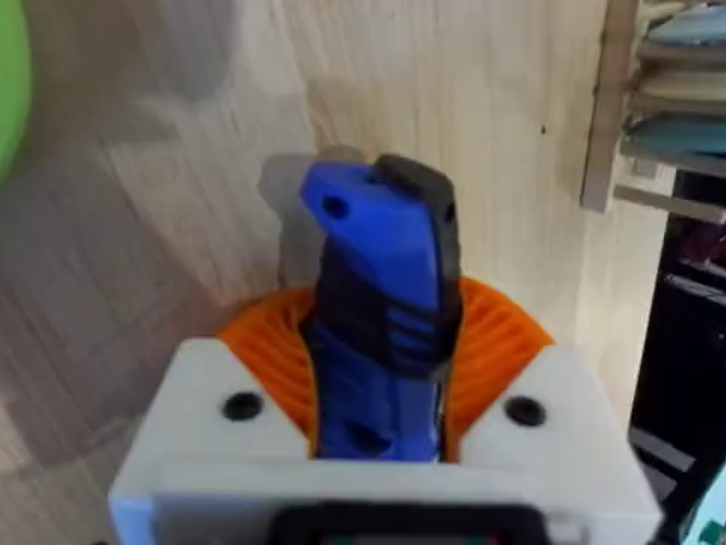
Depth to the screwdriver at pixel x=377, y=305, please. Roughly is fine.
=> ~7 in.
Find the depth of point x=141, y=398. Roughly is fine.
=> ~7 in.
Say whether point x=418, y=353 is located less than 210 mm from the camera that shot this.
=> Yes.
